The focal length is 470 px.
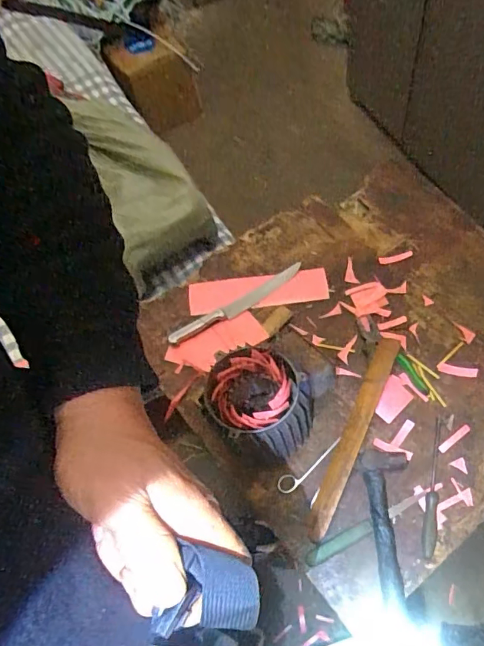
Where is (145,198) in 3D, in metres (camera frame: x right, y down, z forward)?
(-0.197, -0.264, 1.242)

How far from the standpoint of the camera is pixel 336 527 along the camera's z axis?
707 millimetres

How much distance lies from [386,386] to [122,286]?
580 millimetres

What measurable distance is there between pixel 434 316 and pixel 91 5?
1.903m

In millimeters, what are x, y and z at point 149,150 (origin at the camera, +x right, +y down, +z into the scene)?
(-183, -368, 1235)

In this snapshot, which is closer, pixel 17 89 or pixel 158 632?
pixel 158 632

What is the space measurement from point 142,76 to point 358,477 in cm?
188.6

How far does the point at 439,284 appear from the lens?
916mm

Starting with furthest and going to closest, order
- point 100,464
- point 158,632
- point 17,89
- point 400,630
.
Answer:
point 400,630, point 17,89, point 100,464, point 158,632

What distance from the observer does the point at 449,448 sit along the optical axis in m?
0.740

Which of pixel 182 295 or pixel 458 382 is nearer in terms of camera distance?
pixel 458 382

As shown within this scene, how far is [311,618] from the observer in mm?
1114

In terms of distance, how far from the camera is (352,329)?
0.889m

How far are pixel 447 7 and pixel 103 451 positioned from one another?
3.641 ft

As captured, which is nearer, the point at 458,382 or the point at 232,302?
the point at 458,382

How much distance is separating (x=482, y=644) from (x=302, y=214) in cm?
117.7

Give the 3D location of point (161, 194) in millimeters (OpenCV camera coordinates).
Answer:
(-163, -276, 1241)

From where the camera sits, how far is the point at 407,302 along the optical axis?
2.979ft

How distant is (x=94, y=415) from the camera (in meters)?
0.296

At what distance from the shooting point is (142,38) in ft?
7.063

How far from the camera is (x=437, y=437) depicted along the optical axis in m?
0.756

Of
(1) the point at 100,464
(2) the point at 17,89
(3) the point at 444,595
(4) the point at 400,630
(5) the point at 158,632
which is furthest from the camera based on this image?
(3) the point at 444,595

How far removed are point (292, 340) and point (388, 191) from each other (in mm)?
505
